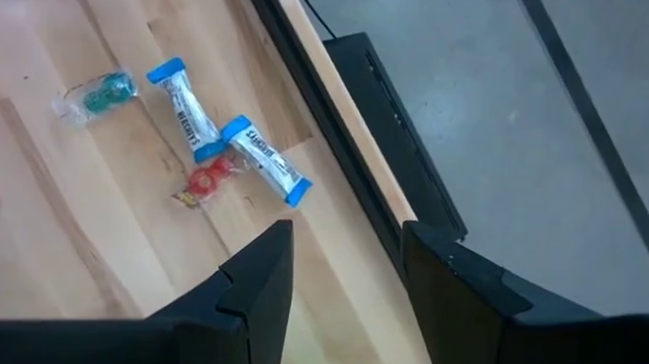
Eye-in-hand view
camera-to-point (543, 245) distance (m): 1.33
point (13, 291) depth (from camera) (m): 0.32
point (289, 290) z distance from camera (m): 0.10
point (17, 265) distance from lens (m): 0.32
depth to point (72, 290) (m): 0.32
point (147, 315) distance from lens (m): 0.33
distance from point (289, 290) to point (13, 291) (m): 0.34
real distance point (543, 245) to point (147, 315) (m): 1.35
